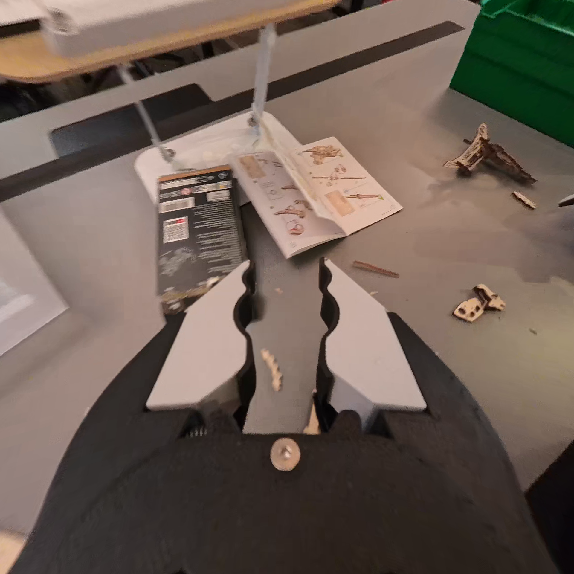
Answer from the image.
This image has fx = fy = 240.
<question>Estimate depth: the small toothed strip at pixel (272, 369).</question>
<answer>roughly 234 mm</answer>
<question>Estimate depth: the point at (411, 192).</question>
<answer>roughly 330 mm</answer>
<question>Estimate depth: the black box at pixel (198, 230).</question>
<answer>roughly 269 mm</answer>
